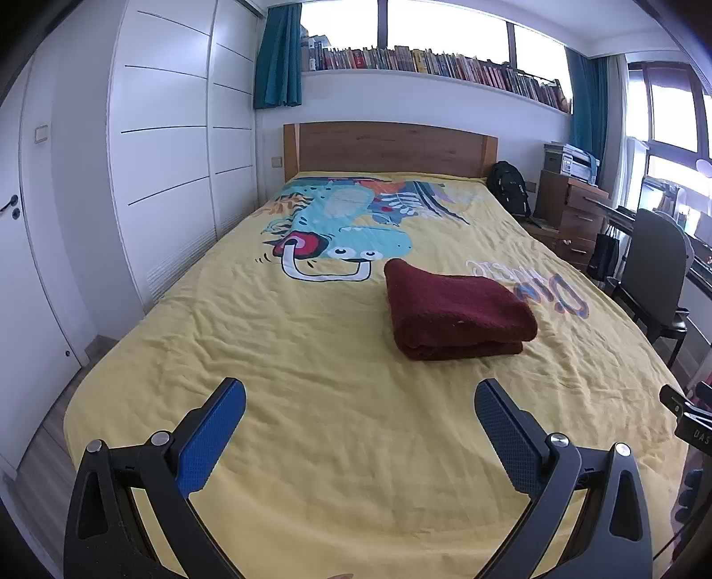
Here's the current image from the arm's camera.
Can the camera see the yellow bedspread right now?
Yes
Find the wooden headboard. Give the pixel, then the depth in centimetres.
[392, 148], 174.0 cm
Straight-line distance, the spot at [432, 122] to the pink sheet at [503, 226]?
Not in this picture
Check whether the camera can see a folded dark red cloth.
Yes
Please tell me the depth of the spot at [390, 359] as seen from the camera.
44.3 cm
Distance, the spot at [399, 192] to the spot at [403, 123]?
65.1 cm
